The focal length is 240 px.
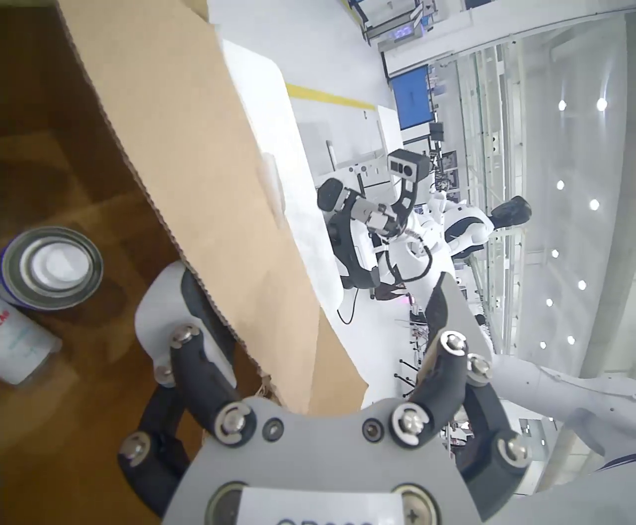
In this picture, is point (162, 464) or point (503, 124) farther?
point (503, 124)

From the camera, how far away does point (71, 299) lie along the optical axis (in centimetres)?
11.3

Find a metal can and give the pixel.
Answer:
(52, 269)

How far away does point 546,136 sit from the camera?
4.460 m

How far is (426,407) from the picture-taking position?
0.062m

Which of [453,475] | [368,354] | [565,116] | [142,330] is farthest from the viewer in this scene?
[565,116]

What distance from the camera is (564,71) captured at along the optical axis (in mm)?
3796

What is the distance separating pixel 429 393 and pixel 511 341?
7569 mm

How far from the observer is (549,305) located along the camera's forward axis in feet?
16.919

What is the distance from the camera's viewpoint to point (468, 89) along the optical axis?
16.357 feet

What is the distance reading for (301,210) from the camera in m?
0.544

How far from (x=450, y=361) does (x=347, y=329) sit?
7.529ft

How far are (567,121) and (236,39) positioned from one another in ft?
20.080

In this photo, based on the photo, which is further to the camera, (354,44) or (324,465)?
(354,44)

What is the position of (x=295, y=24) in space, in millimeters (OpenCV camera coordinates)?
(-238, -2041, 1912)

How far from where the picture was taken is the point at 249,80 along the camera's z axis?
16.64 inches

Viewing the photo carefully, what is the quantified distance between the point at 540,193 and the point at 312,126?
220.16 inches

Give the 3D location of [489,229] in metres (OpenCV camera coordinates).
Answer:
(1.113, -0.225, 1.563)
